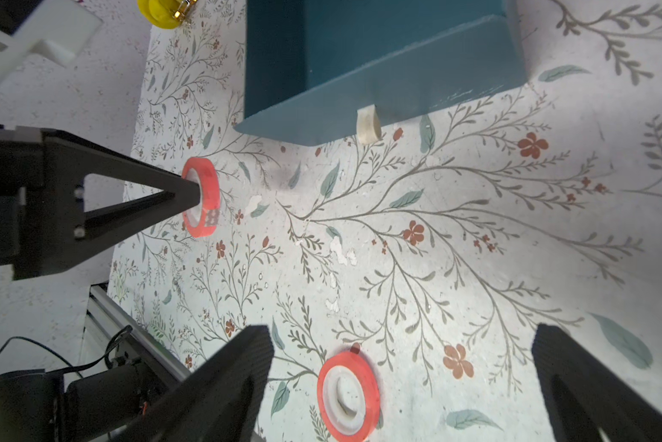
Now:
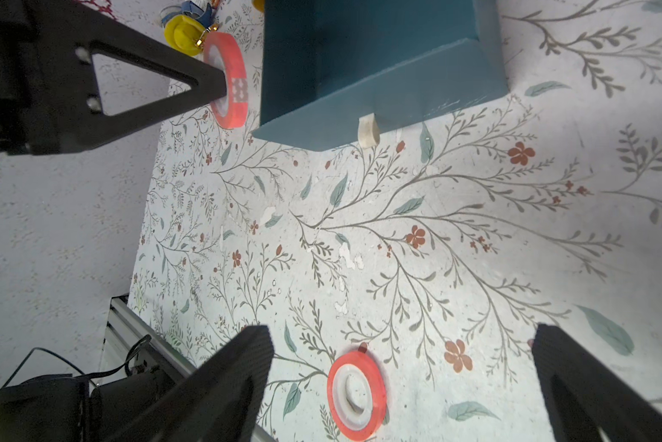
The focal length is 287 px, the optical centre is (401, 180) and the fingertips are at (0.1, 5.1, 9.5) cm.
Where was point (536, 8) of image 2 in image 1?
out of view
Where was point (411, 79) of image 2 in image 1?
[420, 64]
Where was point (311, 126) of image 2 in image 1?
[302, 119]
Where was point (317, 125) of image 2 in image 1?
[309, 118]
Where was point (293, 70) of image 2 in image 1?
[280, 58]
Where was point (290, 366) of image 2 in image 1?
[279, 364]
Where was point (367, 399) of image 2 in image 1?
[359, 402]
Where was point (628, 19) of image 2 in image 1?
out of view
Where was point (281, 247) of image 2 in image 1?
[267, 239]
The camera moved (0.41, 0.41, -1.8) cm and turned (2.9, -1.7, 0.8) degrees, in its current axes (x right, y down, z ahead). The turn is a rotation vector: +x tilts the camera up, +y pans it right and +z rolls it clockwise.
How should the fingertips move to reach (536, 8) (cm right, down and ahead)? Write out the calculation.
In image 1: out of view, so can't triangulate
Estimated depth ≈ 18.5 cm
Right of the camera ≈ 8.7 cm
Down from the camera ≈ -10.3 cm
From the fingertips = (right, down, depth) - fingertips = (8.7, -10.3, 18.5) - (0.1, 5.1, 9.5) = (8.6, -15.4, 9.0) cm
If I closed now, would that point be between the fingertips? no
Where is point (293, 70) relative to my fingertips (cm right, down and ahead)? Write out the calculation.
In image 1: (280, 58)
Lens distortion: small
Without the rotation = (280, 58) rotated by (-2.9, 1.7, -0.8) degrees = (291, 78)
Disparity in y = 78 - 70 = 8 px, too small to triangulate
Estimated depth ≈ 27.9 cm
Right of the camera ≈ -10.5 cm
Down from the camera ≈ -10.0 cm
From the fingertips = (right, down, depth) - fingertips = (-10.5, -10.0, 27.9) - (0.1, 5.1, 9.5) = (-10.6, -15.1, 18.4) cm
If I closed now, would that point be between the fingertips? no
